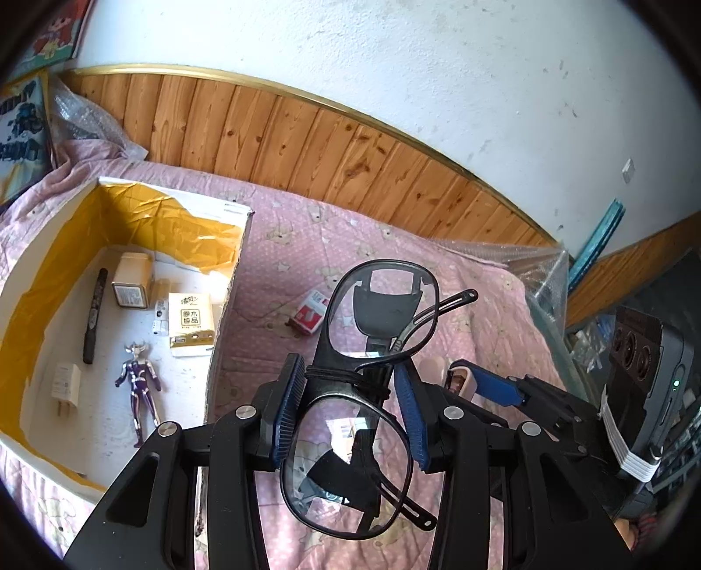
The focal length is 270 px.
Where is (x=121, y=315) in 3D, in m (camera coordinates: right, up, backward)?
(-0.267, -0.030, -0.237)

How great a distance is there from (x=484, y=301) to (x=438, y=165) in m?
0.36

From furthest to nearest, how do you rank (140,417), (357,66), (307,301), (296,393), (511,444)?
(357,66) > (307,301) > (140,417) > (296,393) > (511,444)

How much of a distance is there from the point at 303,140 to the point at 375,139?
6.09 inches

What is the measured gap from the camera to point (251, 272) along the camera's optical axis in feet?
1.25

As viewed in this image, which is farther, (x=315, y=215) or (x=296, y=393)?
(x=315, y=215)

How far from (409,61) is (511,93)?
273 millimetres

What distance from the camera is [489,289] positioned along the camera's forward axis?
0.71 metres

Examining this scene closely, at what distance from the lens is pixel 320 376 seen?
110 millimetres

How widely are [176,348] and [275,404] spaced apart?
0.22 meters

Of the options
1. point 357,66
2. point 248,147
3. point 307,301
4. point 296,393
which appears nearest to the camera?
point 296,393

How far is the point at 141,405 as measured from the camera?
0.19m

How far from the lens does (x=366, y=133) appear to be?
50.8 centimetres

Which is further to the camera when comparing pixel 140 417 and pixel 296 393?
pixel 140 417

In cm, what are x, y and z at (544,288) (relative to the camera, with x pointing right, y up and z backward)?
(77.2, 1.0, -85.5)

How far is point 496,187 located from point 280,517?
822mm

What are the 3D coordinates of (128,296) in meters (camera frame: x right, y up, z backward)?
(-0.250, -0.006, -0.235)

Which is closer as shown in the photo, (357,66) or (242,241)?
(242,241)

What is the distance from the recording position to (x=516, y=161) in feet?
1.86

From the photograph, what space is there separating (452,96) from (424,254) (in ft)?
1.30

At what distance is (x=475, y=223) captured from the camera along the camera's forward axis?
2.329 feet

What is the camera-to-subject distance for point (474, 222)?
0.71 m

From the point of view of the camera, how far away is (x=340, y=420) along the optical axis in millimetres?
100
